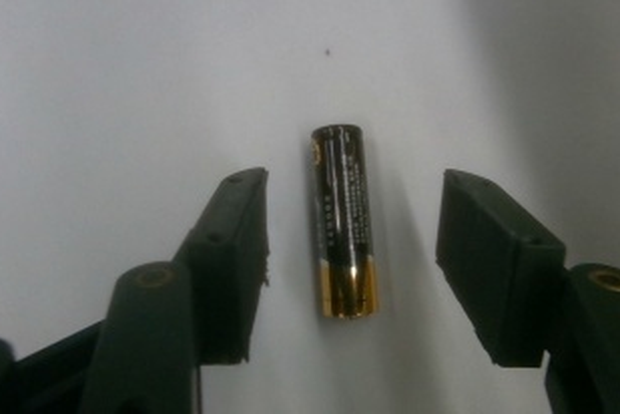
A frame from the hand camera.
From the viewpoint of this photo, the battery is 110 mm away.
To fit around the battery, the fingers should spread 14 mm.
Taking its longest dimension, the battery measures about 49 mm.
